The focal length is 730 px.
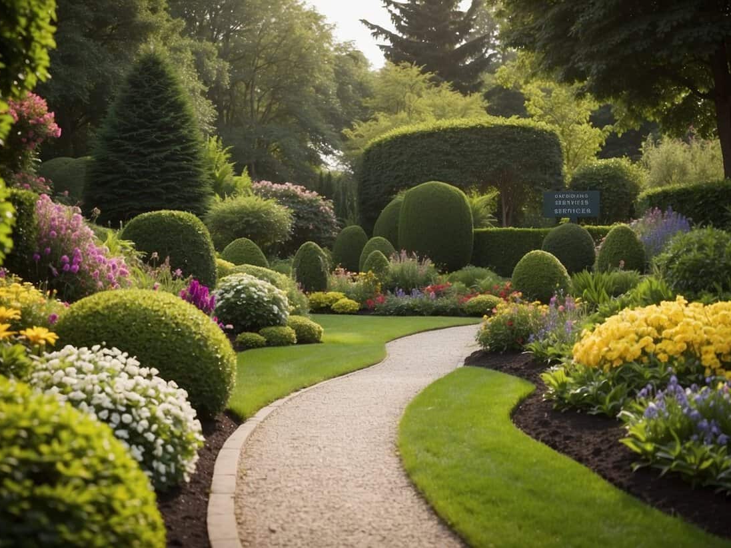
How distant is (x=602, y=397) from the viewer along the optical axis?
596cm

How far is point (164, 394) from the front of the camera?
4842 mm

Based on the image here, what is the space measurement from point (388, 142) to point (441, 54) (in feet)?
70.9

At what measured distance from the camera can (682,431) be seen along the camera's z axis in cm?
468

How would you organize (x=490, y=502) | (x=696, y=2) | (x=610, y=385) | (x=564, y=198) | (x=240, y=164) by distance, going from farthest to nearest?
(x=240, y=164)
(x=564, y=198)
(x=696, y=2)
(x=610, y=385)
(x=490, y=502)

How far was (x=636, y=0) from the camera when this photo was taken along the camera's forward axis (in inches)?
585

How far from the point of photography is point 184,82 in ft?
92.8

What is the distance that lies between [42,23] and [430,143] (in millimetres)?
23065

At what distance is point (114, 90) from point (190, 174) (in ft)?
27.0

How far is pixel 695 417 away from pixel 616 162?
2636cm

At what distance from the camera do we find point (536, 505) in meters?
4.32

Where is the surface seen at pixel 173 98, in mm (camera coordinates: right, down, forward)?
(-5342, -4879, 20367)

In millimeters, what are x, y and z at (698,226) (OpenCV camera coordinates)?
(6447, -929, 14263)

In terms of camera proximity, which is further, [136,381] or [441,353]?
[441,353]

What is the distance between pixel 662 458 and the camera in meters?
4.64

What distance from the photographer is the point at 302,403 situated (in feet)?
24.0

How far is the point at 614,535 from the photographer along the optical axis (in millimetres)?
3863

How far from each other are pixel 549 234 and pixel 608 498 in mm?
15736

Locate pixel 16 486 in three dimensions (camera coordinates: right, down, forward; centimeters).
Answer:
(-113, 69, 236)

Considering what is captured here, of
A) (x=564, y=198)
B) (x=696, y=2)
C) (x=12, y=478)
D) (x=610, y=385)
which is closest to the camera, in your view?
(x=12, y=478)

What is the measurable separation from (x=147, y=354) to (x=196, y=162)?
15430 millimetres

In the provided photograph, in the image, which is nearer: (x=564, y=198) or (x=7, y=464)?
(x=7, y=464)

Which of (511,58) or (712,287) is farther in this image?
(511,58)
